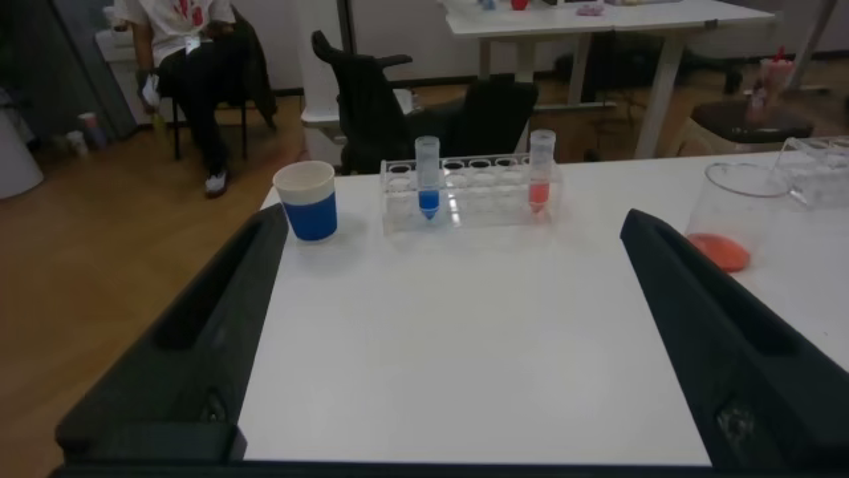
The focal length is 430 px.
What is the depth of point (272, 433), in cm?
36.3
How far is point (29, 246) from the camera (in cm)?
187.3
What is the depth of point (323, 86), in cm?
206.2
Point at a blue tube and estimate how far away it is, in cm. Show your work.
Location: (427, 173)
Endpoints: (425, 136), (433, 217)
Size in pixels = √((433 - 425)² + (217 - 136)²) = 81 px
True size ≈ 10.9 cm
Depth = focal length × true size / size in pixels = 430 × 10.9 / 81 = 57.9 cm
